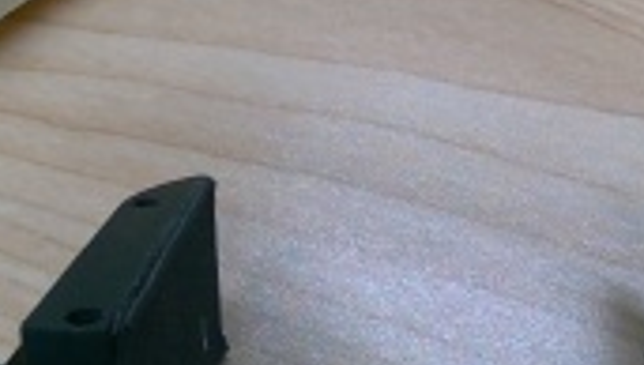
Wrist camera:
Input: What's the range from the camera to the spot at (220,103)?
Output: Around 12.8 centimetres.
Input: How far is the spot at (487,156) from where the picture was taken?
Output: Around 12.1 centimetres.
Input: Report the depth value at the spot at (50,269).
Output: Around 11.5 centimetres.
Input: i need the depth for the spot at (107,321)
Output: Around 6.6 centimetres.
